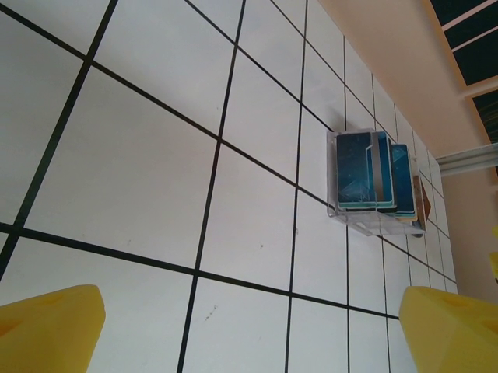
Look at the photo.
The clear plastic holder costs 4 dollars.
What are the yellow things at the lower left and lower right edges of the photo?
They look like the fingers of the gripper.
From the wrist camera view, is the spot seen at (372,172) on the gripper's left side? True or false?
False.
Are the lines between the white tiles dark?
Yes, they are dark.
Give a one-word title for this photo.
Tiles
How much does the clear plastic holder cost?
The clear plastic holder costs 4 dollars.
